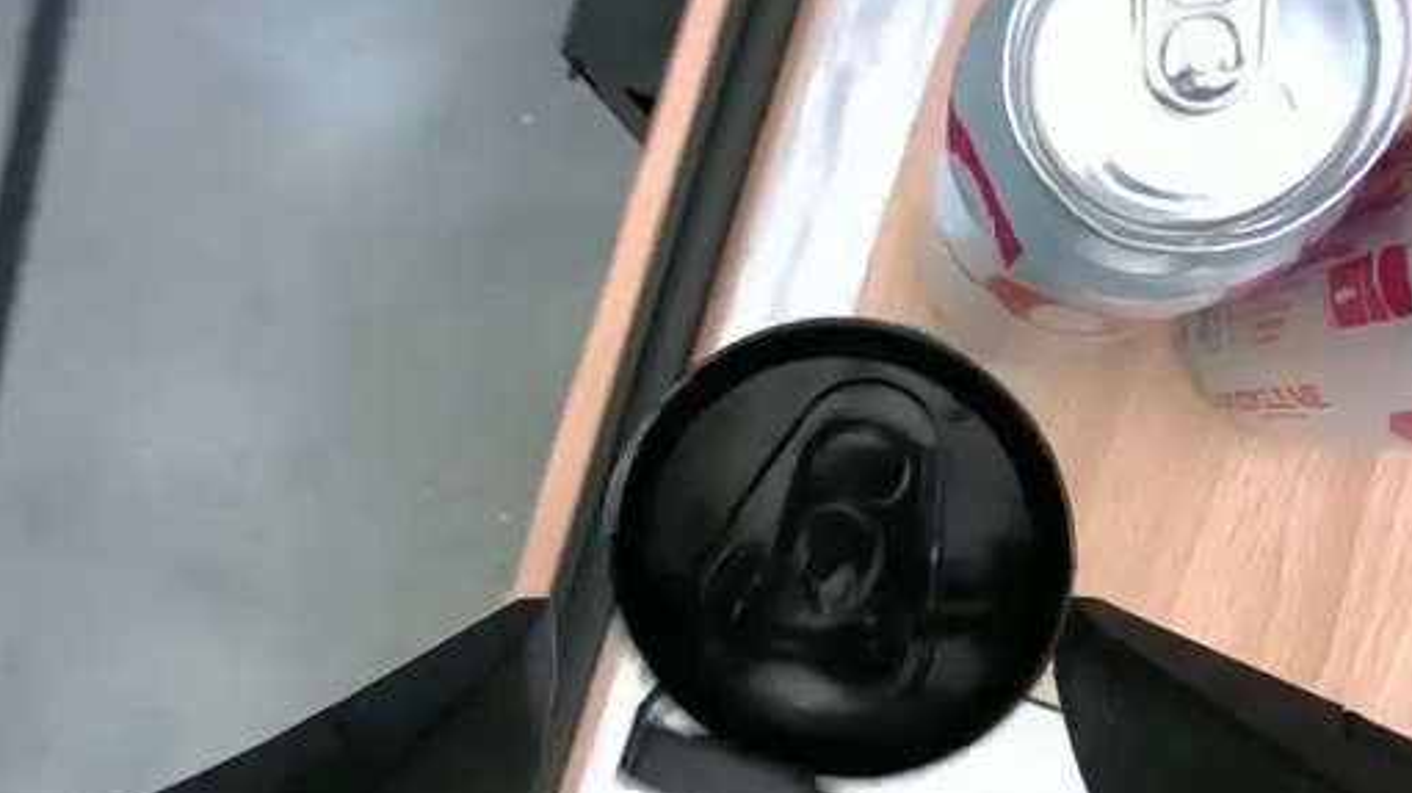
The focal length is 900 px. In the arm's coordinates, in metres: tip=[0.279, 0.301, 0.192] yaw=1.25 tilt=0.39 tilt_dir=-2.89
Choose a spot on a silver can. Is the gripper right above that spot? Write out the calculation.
Silver can: at (1178, 125)
Where the gripper would land: (863, 536)
Offset right in the picture: about 0.050 m
Offset up in the picture: about 0.068 m
Picture right, in the arm's axes = (cos(yaw), sin(yaw)) = (cos(1.25), sin(1.25)) = (0.315, 0.949)
Picture up, in the arm's axes = (-sin(yaw), cos(yaw)) = (-0.949, 0.315)
Move = offset right * picture right + offset up * picture up = 0.050 * (0.315, 0.949) + 0.068 * (-0.949, 0.315) = (-0.049, 0.069) m
New position = tip + move = (0.279, 0.301) + (-0.049, 0.069) = (0.230, 0.370) m
Length of the move = sqrt((-0.049)^2 + 0.069^2) = 0.085 m
Lined up (within 0.02 m)? 0.085 >= 0.02, so no
